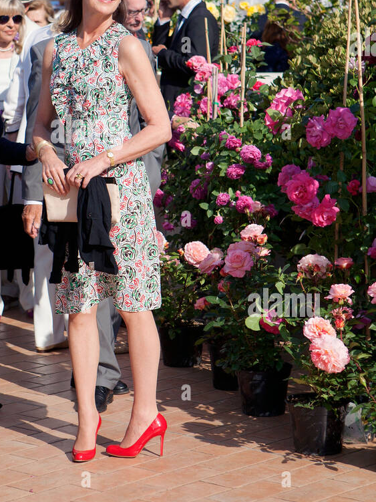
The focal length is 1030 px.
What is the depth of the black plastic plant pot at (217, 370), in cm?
529.7
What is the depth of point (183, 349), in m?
5.76
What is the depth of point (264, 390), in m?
4.82
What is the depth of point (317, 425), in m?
4.29
